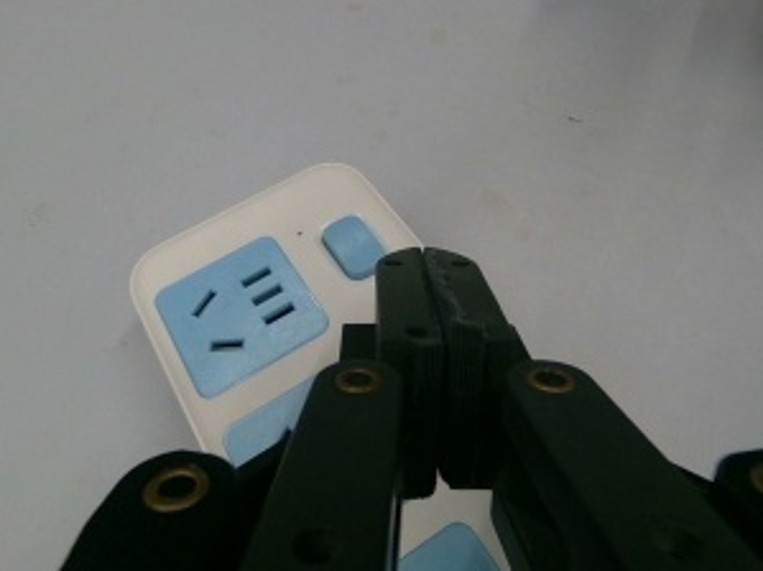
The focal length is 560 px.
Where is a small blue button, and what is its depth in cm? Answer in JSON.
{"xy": [353, 245], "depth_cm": 14.0}
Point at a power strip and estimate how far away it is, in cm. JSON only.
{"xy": [248, 289], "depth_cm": 13.8}
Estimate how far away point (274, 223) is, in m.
0.148
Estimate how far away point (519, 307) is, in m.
0.160
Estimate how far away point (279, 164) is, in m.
0.193
